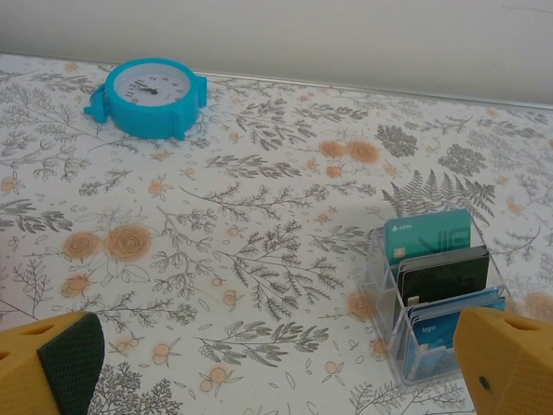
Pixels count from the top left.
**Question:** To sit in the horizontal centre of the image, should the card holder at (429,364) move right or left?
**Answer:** left

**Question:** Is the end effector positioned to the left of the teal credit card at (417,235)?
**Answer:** yes

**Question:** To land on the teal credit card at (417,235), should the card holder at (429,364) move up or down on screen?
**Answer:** up

